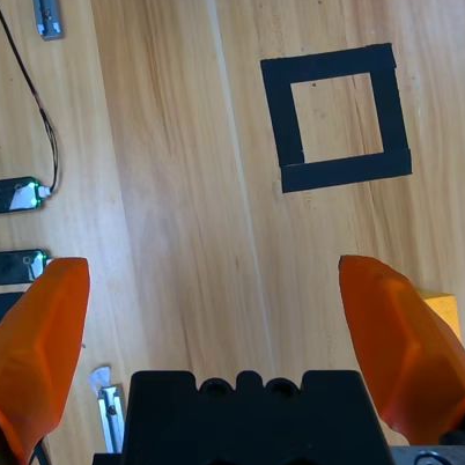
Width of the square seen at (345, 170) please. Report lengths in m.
About 0.103 m.
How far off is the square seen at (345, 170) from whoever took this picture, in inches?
About 13.5 in.
